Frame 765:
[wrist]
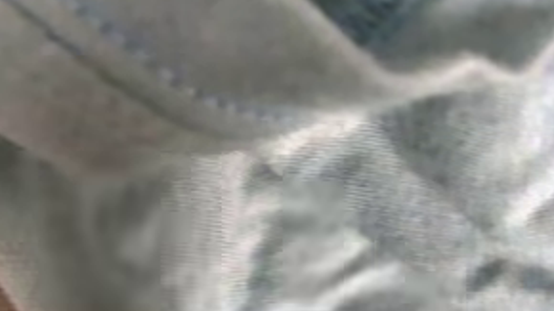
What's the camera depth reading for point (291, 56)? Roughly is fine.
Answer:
3 inches
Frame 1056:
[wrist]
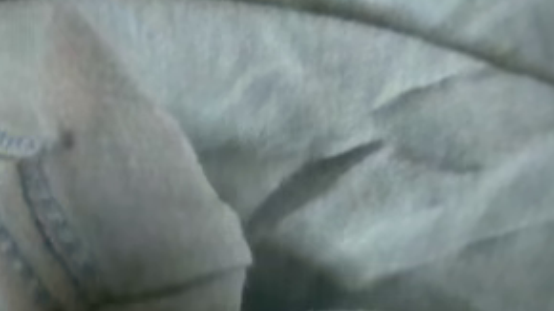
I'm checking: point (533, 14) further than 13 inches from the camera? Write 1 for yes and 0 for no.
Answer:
0
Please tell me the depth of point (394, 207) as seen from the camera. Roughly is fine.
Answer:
5 inches
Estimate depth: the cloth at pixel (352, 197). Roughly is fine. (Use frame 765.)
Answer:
4 inches
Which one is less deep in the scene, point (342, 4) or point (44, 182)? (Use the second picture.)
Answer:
Point (44, 182)
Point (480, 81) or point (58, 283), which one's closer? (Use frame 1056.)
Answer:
Point (58, 283)
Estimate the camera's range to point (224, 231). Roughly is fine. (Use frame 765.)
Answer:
4 inches
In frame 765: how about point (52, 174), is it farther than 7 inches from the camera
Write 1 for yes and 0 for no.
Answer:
0
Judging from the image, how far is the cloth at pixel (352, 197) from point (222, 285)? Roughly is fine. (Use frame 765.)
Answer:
1 inch
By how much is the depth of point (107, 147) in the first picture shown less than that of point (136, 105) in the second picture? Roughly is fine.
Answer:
1 inch
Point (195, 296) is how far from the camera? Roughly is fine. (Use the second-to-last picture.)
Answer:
4 inches
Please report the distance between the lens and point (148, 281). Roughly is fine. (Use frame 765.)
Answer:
4 inches
